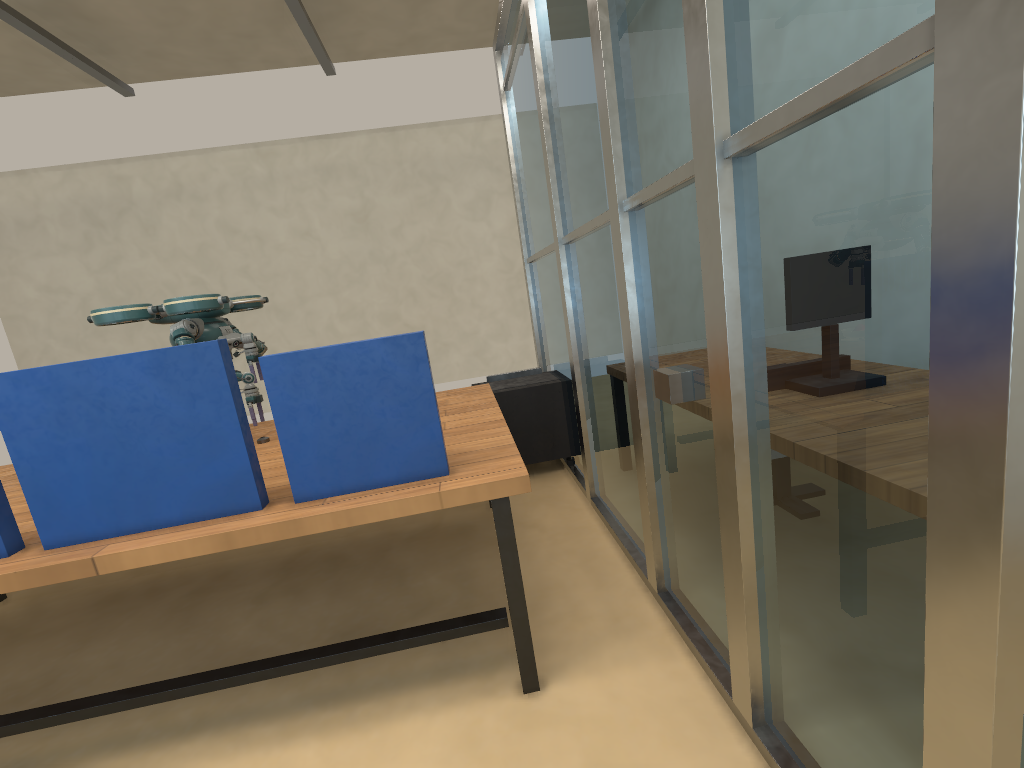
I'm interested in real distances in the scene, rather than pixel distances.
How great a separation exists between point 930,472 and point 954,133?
1.495 ft

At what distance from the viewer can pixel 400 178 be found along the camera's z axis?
7.829 m

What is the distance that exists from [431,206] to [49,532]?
7372mm

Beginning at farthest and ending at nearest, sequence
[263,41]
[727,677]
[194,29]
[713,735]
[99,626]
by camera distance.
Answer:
1. [263,41]
2. [194,29]
3. [99,626]
4. [727,677]
5. [713,735]

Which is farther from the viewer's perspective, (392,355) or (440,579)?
(440,579)

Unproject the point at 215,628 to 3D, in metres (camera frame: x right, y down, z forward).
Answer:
(-1.447, 1.194, 2.309)

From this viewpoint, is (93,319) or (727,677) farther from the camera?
(93,319)

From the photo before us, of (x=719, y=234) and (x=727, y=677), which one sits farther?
(x=727, y=677)

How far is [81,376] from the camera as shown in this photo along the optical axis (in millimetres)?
1379

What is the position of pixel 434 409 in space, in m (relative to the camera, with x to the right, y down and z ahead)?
(-0.249, 0.082, 1.522)

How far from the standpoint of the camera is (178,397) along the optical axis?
1421mm

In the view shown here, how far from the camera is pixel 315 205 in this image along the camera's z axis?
7742mm

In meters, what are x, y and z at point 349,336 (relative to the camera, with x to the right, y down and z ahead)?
(-2.802, -0.819, 8.155)

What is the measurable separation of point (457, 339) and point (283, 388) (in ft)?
22.916

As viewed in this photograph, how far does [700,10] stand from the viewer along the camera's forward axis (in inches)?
41.03

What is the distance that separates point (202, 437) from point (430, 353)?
6.975 m

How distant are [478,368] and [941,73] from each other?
8.015 metres

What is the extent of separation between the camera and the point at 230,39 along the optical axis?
459.9 centimetres

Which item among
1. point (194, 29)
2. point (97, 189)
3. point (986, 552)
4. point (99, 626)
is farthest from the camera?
point (97, 189)

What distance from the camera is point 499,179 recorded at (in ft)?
26.313

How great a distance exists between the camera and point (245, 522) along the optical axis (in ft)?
4.697

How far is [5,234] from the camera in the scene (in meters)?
7.281

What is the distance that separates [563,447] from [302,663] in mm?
2259
